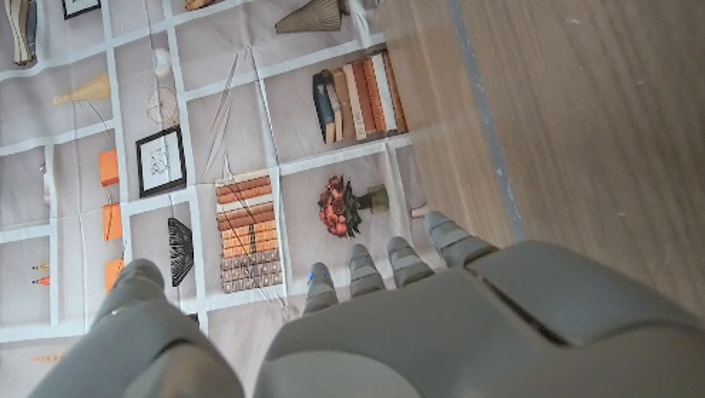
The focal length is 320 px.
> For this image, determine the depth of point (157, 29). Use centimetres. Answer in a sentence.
The camera is separated from point (157, 29) by 59.2 cm.
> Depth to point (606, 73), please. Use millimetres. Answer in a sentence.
The range from the camera to point (606, 73) is 151 mm.
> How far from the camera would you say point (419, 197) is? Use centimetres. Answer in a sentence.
Point (419, 197) has a depth from the camera of 52.1 cm.
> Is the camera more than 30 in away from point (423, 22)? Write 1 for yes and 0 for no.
0
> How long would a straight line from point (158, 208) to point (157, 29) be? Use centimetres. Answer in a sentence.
A string stretched from point (158, 208) to point (157, 29) would measure 33.2 cm.
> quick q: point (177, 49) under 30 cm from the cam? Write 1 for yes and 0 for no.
0
